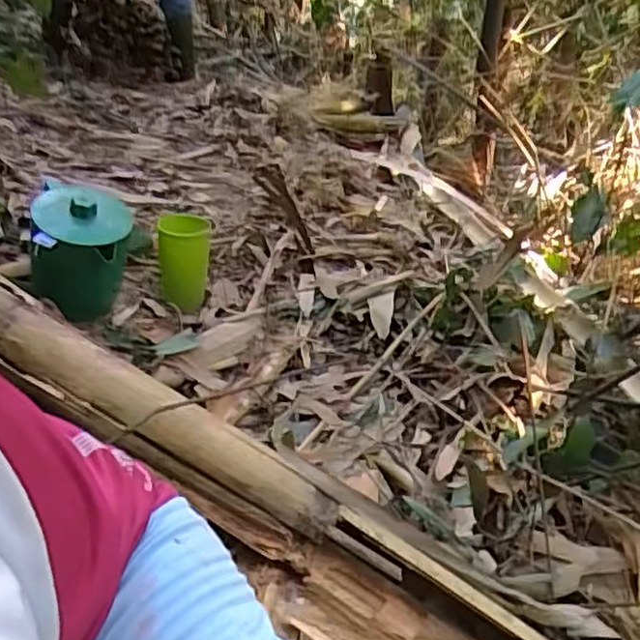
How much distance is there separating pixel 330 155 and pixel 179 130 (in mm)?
686

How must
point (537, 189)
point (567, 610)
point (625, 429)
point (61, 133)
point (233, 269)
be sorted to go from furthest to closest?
point (537, 189) > point (61, 133) > point (233, 269) > point (625, 429) > point (567, 610)

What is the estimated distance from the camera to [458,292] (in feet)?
3.590

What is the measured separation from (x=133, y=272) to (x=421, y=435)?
556 mm

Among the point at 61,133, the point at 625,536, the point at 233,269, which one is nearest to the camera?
the point at 625,536

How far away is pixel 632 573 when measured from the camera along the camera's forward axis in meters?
0.814

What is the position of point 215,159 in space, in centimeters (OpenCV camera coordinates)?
(-29.3, -44.9, 197.3)

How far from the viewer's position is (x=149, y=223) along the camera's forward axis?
1336mm

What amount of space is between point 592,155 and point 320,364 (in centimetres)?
196.0

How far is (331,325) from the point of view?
1.091 metres

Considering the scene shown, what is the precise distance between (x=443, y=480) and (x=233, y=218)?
83.4 centimetres

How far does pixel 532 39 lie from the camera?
2.639 m

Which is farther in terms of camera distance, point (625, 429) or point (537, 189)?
point (537, 189)

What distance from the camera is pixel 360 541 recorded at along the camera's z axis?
0.707 m

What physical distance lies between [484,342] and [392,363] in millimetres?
140

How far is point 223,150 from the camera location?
207.6cm

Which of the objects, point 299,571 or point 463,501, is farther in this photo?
point 463,501

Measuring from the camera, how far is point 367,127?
260.0 centimetres

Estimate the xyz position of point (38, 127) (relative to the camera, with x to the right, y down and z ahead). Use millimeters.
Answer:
(-727, -497, 1836)

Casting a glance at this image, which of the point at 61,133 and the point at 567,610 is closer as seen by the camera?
the point at 567,610

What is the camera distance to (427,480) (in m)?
0.811

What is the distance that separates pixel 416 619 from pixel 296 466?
20.4 cm

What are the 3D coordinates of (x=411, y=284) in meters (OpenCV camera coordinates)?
(0.158, -0.061, 1.211)
